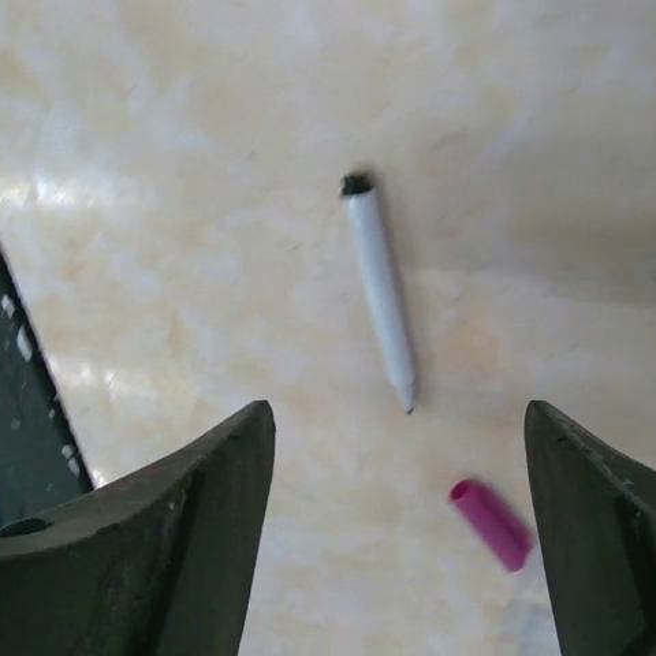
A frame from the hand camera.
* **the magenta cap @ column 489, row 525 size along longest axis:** 4 centimeters
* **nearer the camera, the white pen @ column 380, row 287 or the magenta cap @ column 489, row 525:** The white pen
